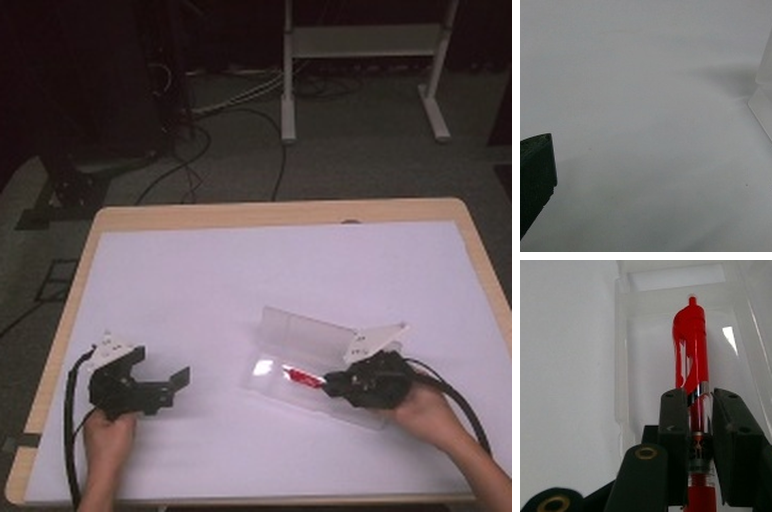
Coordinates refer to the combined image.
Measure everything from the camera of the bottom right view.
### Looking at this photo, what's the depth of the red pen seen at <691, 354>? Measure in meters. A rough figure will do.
approximately 0.11 m

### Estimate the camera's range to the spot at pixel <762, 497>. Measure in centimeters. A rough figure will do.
approximately 7 cm

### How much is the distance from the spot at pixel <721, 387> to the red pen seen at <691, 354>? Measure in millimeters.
approximately 36 mm

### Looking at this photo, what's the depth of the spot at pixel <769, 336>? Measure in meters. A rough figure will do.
approximately 0.15 m

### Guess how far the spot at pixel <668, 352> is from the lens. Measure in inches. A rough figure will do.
approximately 6 in

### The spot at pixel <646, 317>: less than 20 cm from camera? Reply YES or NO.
YES

